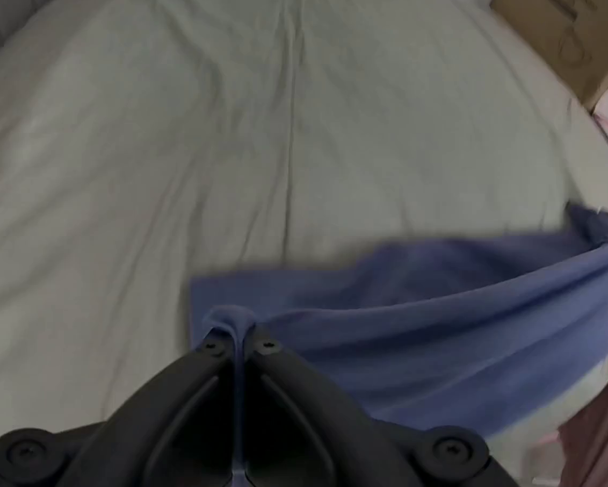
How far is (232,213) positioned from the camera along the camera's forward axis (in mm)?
241

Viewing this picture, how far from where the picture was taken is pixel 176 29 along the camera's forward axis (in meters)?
0.348

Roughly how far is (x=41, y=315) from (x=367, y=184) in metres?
0.301

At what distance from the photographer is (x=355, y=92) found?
34.3 centimetres

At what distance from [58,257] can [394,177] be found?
314 mm

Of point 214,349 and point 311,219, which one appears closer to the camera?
point 214,349

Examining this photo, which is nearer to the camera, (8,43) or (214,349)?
(214,349)

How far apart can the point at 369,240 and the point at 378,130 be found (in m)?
0.138

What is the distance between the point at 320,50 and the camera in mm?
375

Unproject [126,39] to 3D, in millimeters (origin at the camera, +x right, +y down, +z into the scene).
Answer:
(-247, -297, 322)

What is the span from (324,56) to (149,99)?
24.2cm

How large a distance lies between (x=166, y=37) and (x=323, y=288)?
1.303 feet

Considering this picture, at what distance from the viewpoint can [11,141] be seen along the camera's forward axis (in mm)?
217

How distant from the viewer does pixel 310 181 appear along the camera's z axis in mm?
271

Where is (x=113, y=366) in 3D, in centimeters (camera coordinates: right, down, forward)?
(-12.4, 9.0, 17.2)

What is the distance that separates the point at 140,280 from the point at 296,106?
0.780ft

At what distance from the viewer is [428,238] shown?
10.72 inches

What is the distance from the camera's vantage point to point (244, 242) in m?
0.233

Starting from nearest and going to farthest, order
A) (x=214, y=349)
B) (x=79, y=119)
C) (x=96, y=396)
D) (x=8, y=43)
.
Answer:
(x=214, y=349), (x=96, y=396), (x=79, y=119), (x=8, y=43)

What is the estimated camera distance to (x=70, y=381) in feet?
0.516

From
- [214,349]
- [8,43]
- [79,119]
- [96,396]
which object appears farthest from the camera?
[8,43]

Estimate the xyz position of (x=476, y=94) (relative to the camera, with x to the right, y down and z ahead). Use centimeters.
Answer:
(29.2, -22.3, 41.5)

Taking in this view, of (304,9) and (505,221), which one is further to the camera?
(304,9)
